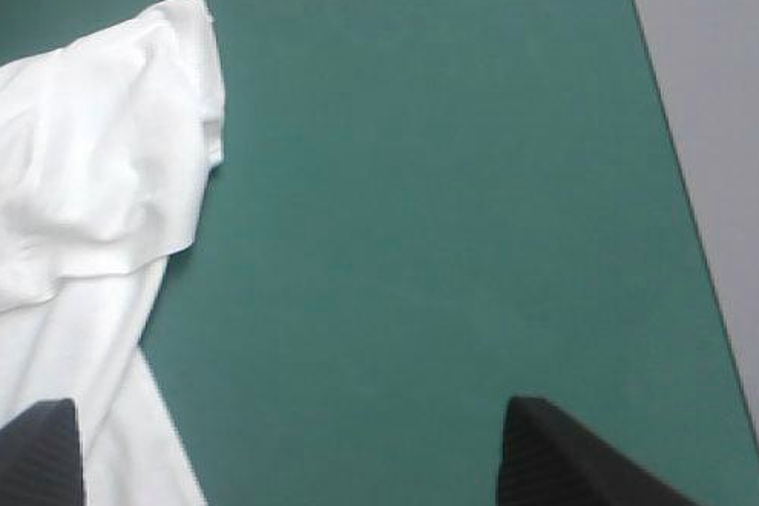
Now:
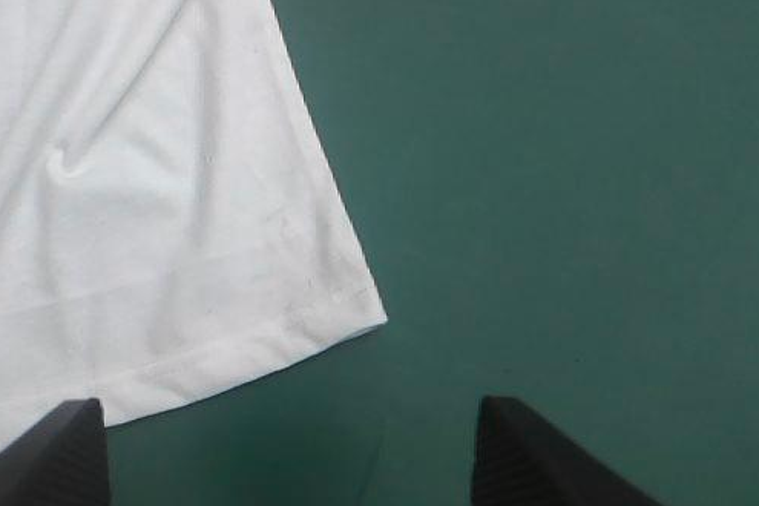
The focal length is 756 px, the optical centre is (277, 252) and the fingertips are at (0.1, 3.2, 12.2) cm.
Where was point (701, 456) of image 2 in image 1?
out of view
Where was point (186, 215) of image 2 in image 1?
out of view
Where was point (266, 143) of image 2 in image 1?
out of view
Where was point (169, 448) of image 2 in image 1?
out of view
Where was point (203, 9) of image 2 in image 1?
[114, 438]
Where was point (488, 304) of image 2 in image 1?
out of view
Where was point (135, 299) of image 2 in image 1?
out of view
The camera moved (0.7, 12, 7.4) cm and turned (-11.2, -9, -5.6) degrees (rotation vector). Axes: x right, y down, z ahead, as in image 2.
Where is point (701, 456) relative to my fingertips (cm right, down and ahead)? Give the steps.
Same point in image 1: out of view, so can't triangulate
Estimated depth ≈ 31.2 cm
Right of the camera ≈ 17.3 cm
Down from the camera ≈ 8.3 cm
From the fingertips = (right, down, depth) − fingertips = (17.3, 8.3, 31.2) − (0.1, 3.2, 12.2) = (17.2, 5.1, 19.0) cm
Would the fingertips close on that exact spot? no
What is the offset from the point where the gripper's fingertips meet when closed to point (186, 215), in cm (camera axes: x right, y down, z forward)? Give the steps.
Same point in image 1: out of view, so can't triangulate
Estimated depth ≈ 32.6 cm
Right of the camera = (x − centre x) × depth ÷ focal length = (186 − 277) × 32.6 ÷ 756 = -3.9 cm
Down from the camera = (y − centre y) × depth ÷ focal length = (215 − 252) × 32.6 ÷ 756 = -1.6 cm
From the fingertips = (right, down, depth) − fingertips = (-3.9, -1.6, 32.6) − (0.1, 3.2, 12.2) = (-4.0, -4.8, 20.4) cm
Would the fingertips close on that exact spot? no
